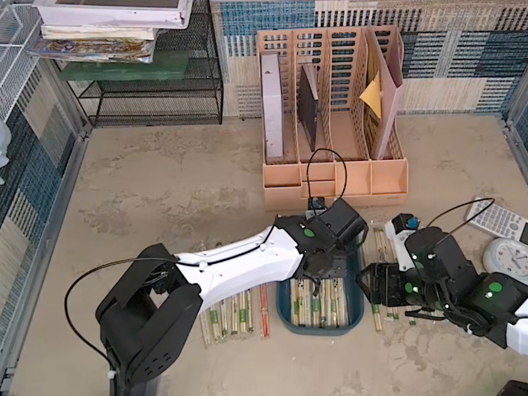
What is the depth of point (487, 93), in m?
1.226
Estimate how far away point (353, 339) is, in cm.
87.3
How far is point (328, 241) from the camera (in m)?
0.686
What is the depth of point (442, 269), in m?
0.612
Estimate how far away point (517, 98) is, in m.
1.215
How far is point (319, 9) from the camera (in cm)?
102.8
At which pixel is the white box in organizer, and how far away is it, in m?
(271, 65), 1.076 m
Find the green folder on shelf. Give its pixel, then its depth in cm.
(159, 69), 96.4 cm
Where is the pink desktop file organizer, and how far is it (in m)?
(329, 130), 1.191 m
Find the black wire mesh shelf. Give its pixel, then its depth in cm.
(197, 100), 122.1 cm
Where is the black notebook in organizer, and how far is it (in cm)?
(309, 114), 108.5 cm
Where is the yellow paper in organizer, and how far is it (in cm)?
(371, 95), 91.3 cm
